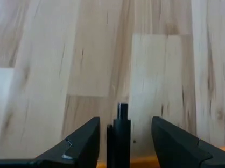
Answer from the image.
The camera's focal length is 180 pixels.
[request] Say how the jaws should travel, in their own frame, to arrive at the dark shaft at x=120, y=148.
[reply] 0.6 centimetres to the left, 0.6 centimetres down and 1.5 centimetres back
